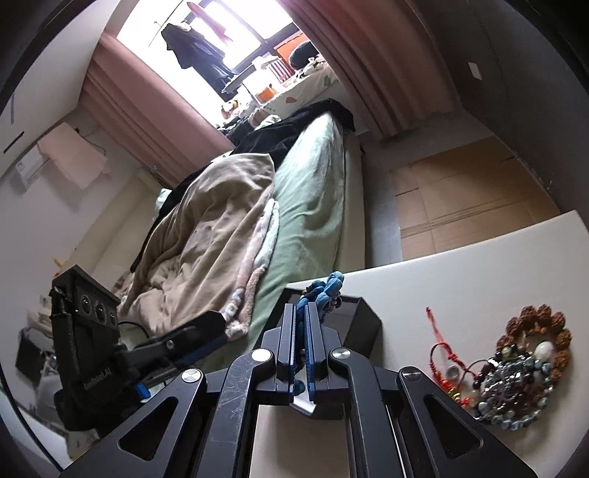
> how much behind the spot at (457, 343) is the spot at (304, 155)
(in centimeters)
56.0 centimetres
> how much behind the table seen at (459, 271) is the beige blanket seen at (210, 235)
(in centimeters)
32.5 centimetres
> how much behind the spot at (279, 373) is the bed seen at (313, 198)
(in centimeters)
48.8 centimetres
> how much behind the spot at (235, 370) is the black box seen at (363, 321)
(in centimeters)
12.5 centimetres
